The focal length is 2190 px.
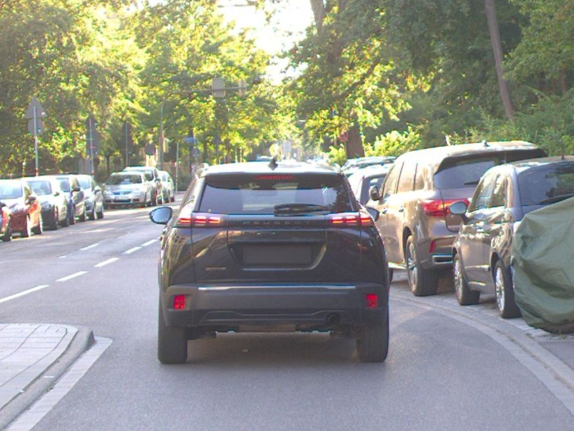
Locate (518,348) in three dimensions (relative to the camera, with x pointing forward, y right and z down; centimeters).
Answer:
(1828, 194, 111)

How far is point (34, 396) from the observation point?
1467cm

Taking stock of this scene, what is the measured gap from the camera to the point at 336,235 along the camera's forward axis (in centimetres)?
1588

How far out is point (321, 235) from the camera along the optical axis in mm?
15881

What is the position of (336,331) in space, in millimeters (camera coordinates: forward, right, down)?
(15907, 360, 836)

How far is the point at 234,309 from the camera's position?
15.9 metres

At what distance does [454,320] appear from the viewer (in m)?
21.6

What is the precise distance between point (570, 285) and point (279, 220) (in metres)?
3.70

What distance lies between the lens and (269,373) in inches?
644

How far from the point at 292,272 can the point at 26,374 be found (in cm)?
214

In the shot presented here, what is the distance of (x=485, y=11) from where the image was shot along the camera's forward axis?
4697cm

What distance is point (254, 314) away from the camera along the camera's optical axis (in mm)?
15757

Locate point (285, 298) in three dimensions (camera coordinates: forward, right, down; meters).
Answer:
(15.78, -0.01, 0.59)

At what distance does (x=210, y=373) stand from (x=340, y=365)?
119 centimetres

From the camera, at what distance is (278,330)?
52.4ft

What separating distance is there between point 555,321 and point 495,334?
111 cm

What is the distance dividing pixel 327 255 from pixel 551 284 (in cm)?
355

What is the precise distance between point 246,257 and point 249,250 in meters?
0.09
